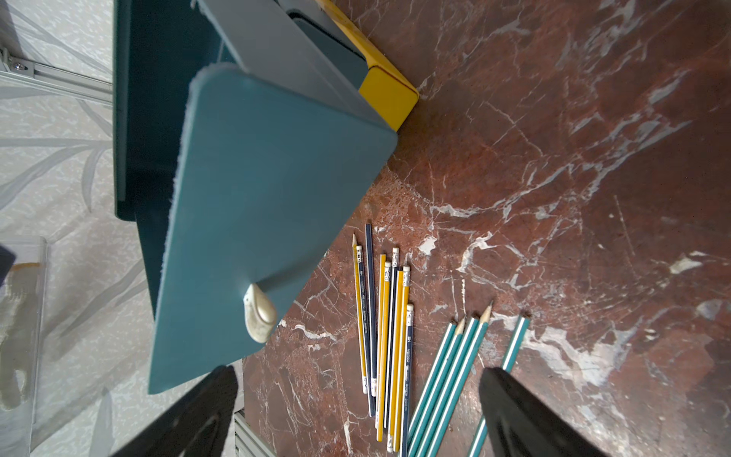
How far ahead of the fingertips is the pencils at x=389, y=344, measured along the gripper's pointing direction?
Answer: 14.0 cm
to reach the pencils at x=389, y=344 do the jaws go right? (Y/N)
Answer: Y
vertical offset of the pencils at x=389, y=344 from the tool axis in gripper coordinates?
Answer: 14.5 cm down
